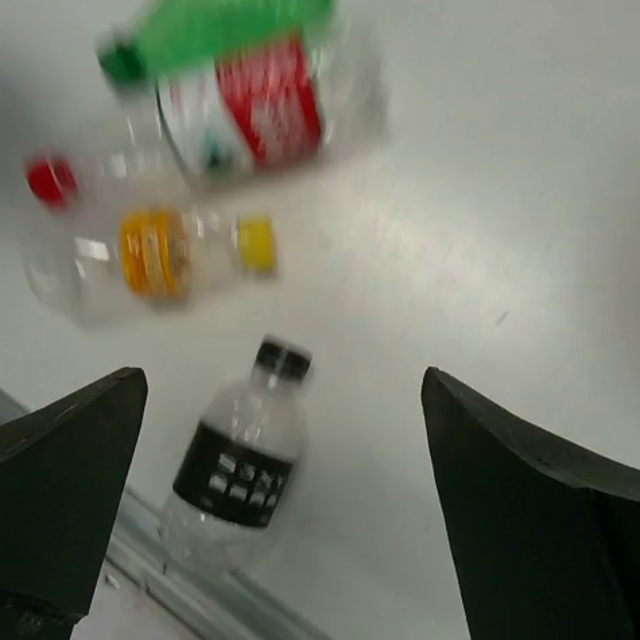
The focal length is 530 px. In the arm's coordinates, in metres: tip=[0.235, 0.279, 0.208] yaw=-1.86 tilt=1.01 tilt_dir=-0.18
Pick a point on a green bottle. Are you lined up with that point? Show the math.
Green bottle: pixel (189, 27)
Spot straight below the gripper: (346, 385)
Error right in the picture ≈ -0.095 m
Error up in the picture ≈ 0.223 m
Picture right, in the arm's axes = (cos(yaw), sin(yaw)) = (cos(-1.86), sin(-1.86)) = (-0.285, -0.958)
Picture up, in the arm's axes = (-sin(yaw), cos(yaw)) = (0.958, -0.285)
Move = error right × picture right + error up × picture up = -0.095 × (-0.285, -0.958) + 0.223 × (0.958, -0.285) = (0.241, 0.027) m
New position = tip + move = (0.235, 0.279) + (0.241, 0.027) = (0.476, 0.306) m
Distance to move = √(0.241² + 0.027²) = 0.243 m
Lined up (within 0.02 m)? 0.243 ≥ 0.02, so no
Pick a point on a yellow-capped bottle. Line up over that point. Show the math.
Yellow-capped bottle: pixel (96, 268)
Spot straight below the gripper: (346, 385)
Error right in the picture ≈ -0.176 m
Error up in the picture ≈ 0.080 m
Picture right, in the arm's axes = (cos(yaw), sin(yaw)) = (cos(-1.86), sin(-1.86)) = (-0.285, -0.958)
Picture up, in the arm's axes = (-sin(yaw), cos(yaw)) = (0.958, -0.285)
Move = error right × picture right + error up × picture up = -0.176 × (-0.285, -0.958) + 0.080 × (0.958, -0.285) = (0.127, 0.146) m
New position = tip + move = (0.235, 0.279) + (0.127, 0.146) = (0.362, 0.425) m
Distance to move = √(0.127² + 0.146²) = 0.194 m
Lined up before moving (within 0.02 m)? 0.194 ≥ 0.02, so no
